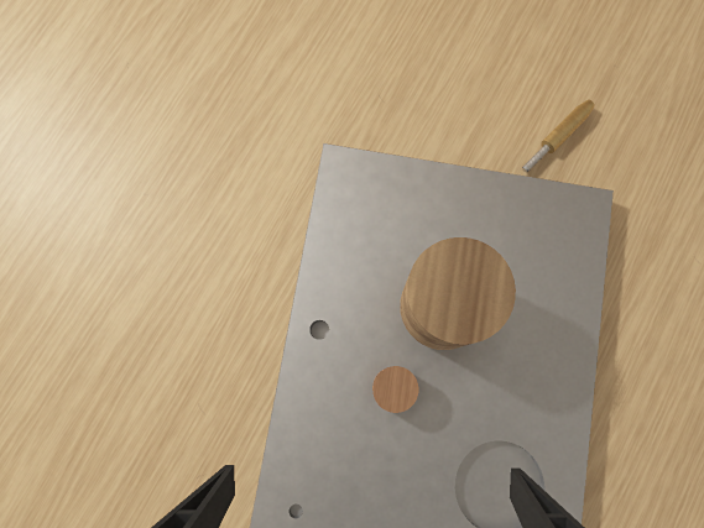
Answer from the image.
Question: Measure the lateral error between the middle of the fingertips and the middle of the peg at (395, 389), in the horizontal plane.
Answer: 0.029 meters

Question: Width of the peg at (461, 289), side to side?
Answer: 0.041 meters

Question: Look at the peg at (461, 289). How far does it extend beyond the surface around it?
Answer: 0.048 meters

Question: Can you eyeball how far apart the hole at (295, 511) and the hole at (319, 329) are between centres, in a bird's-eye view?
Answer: 0.082 meters

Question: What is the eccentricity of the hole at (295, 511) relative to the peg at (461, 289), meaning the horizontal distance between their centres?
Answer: 0.115 meters

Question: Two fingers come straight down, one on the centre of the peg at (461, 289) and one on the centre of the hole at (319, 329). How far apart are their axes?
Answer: 0.060 meters

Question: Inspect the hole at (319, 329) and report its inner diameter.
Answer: 0.009 meters

